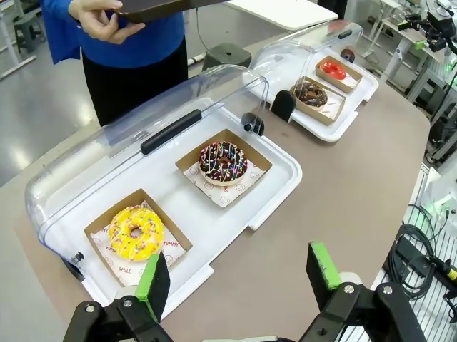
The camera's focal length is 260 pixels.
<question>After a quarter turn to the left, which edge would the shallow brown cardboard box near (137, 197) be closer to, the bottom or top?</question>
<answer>Bottom</answer>
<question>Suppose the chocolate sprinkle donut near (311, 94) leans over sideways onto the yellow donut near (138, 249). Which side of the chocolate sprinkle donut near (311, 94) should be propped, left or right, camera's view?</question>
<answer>Left</answer>
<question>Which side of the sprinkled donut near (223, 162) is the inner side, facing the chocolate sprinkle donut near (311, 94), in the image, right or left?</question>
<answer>Right</answer>
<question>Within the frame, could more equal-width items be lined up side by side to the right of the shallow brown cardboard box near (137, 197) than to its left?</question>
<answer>Yes</answer>
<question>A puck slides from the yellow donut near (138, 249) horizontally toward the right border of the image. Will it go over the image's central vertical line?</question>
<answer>Yes</answer>
